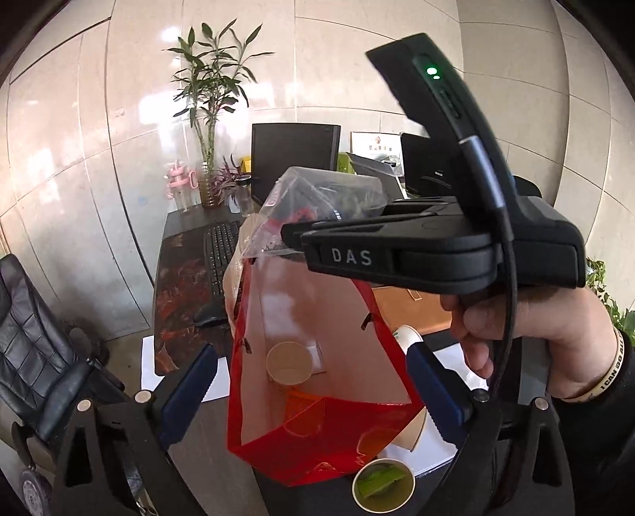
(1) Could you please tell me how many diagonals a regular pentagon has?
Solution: Five diagonals
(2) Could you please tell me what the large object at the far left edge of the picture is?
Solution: It is a black office chair.
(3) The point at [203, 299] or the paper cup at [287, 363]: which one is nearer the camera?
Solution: paper cup at [287, 363]
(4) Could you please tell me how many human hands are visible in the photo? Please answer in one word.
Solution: One
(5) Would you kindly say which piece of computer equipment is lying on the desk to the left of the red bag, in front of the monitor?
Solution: A black keyboard is lying on the desk to the left of the red bag.
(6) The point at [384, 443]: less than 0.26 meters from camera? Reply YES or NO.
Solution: YES.
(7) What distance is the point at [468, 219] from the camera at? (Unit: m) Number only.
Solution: 0.071
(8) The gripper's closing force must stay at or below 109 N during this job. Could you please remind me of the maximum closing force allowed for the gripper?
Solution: The maximum closing force allowed is 109 N.
